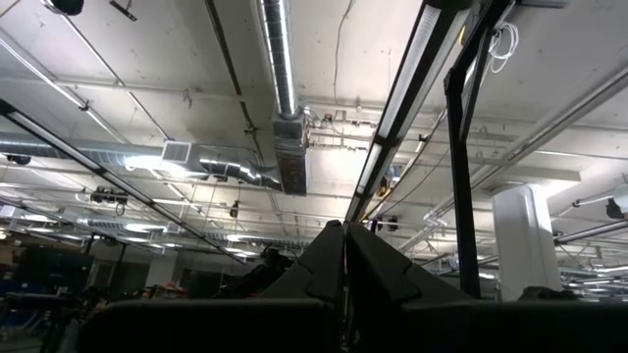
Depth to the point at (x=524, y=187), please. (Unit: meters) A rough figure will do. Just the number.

3.54

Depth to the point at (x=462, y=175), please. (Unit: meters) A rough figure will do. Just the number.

0.87

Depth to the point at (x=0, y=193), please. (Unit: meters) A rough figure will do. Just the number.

4.58

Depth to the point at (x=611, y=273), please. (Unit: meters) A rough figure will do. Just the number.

4.73

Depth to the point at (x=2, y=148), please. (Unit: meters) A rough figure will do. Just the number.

3.33

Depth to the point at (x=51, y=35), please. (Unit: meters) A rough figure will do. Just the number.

2.24

